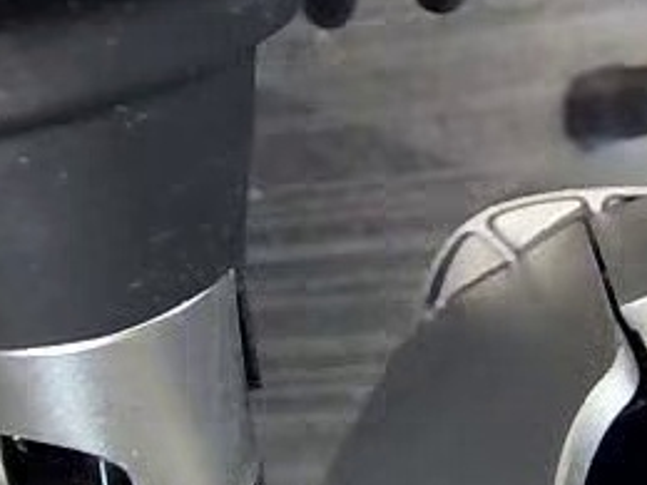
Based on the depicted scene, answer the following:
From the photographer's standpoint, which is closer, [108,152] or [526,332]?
[108,152]

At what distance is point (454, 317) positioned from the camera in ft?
0.437

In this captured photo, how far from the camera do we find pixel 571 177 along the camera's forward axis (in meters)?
0.584

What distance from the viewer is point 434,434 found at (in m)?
0.102

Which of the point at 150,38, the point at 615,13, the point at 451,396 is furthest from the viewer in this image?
the point at 615,13

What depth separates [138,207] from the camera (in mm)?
62

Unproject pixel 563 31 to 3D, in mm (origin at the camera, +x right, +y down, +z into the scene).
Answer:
(187, -164, 566)

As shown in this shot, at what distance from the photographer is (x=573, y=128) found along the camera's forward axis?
1.893 feet

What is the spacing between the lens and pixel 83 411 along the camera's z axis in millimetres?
72

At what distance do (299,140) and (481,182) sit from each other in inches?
6.22

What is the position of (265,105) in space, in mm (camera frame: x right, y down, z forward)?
(-50, -119, 647)

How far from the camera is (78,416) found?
2.84 inches

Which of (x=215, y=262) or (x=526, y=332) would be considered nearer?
(x=215, y=262)

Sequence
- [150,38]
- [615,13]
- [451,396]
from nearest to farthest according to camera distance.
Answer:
[150,38]
[451,396]
[615,13]

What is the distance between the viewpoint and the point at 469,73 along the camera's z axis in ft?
1.945

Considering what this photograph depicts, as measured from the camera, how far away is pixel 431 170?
61.5 centimetres

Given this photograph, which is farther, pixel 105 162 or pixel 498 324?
pixel 498 324

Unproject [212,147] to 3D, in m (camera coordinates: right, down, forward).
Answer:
(-0.010, -0.008, 0.065)

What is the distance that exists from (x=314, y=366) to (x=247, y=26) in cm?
62.8

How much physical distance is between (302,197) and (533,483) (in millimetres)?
571

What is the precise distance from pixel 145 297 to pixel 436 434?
5.0 centimetres

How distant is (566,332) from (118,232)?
0.069m

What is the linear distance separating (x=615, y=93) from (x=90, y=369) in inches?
22.29
